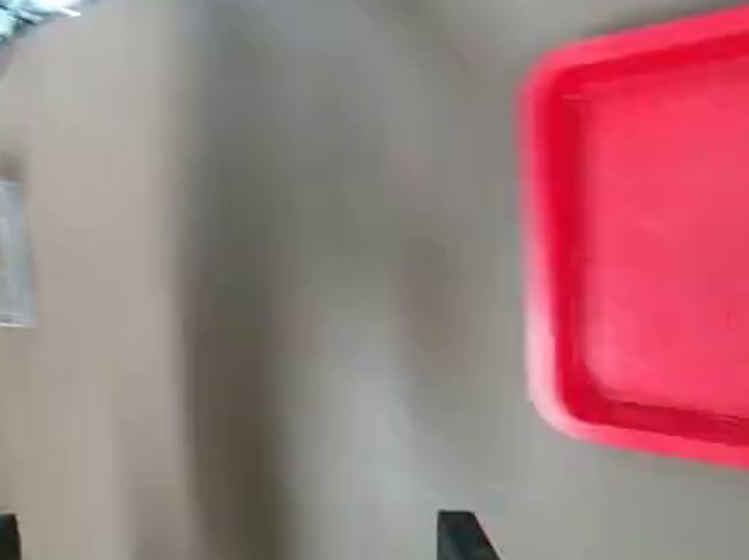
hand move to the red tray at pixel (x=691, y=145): right: 26.6cm, up: 10.0cm and forward: 29.2cm
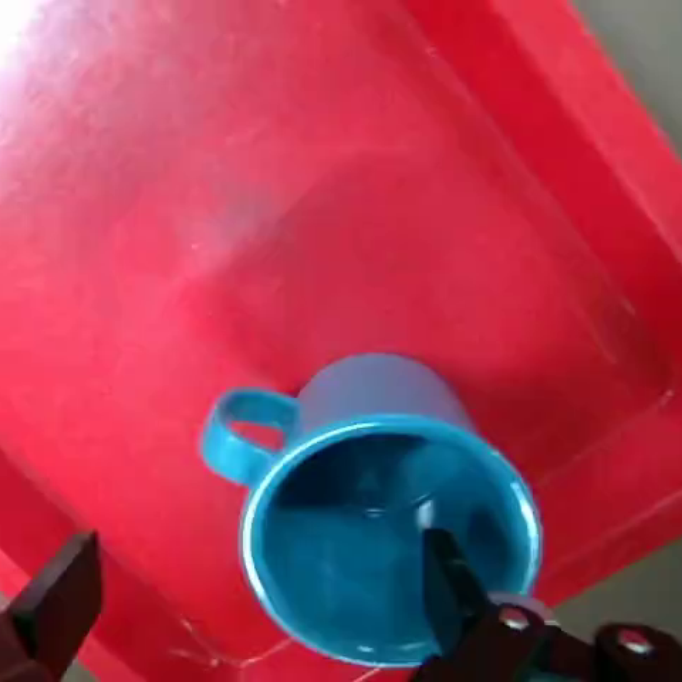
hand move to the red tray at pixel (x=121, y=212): left: 5.2cm, up: 9.5cm and forward: 4.4cm
